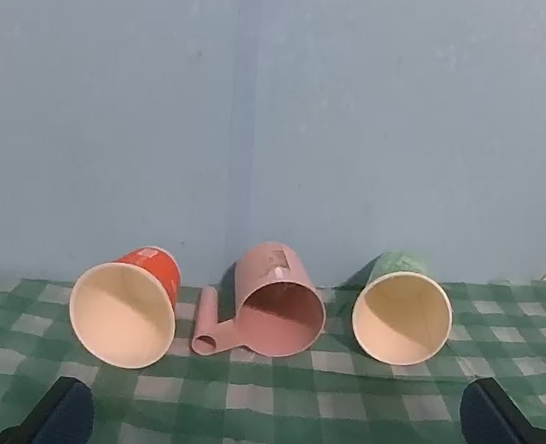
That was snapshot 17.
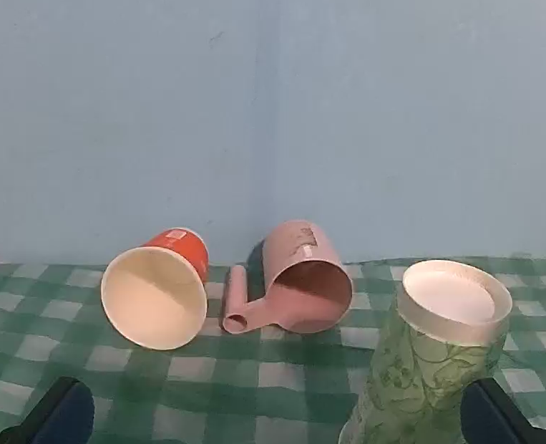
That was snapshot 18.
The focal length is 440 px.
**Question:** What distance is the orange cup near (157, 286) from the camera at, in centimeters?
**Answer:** About 37.0 cm.

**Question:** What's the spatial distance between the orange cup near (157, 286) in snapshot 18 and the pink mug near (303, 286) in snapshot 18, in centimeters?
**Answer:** Estimated: 14.0 cm.

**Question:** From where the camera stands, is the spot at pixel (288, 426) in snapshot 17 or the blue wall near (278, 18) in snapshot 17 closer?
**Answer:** The spot at pixel (288, 426) in snapshot 17 is closest.

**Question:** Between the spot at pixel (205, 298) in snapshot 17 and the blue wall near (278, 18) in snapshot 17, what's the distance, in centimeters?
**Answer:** Just about 28.0 cm.

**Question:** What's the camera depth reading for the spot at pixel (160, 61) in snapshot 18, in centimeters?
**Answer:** I'd say 39.7 cm.

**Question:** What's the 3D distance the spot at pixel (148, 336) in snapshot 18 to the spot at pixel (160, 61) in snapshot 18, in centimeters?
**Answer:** The distance is about 25.5 cm.

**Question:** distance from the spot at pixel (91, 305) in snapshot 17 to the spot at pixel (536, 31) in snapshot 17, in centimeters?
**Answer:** 55.0 cm or so.

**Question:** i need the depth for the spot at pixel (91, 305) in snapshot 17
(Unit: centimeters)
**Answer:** The depth is 33.4 cm.

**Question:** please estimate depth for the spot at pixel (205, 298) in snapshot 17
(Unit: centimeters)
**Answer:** The camera is 41.9 cm from the spot at pixel (205, 298) in snapshot 17.

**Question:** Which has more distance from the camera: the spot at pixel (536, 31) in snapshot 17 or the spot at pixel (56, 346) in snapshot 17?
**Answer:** Looks like the spot at pixel (536, 31) in snapshot 17.

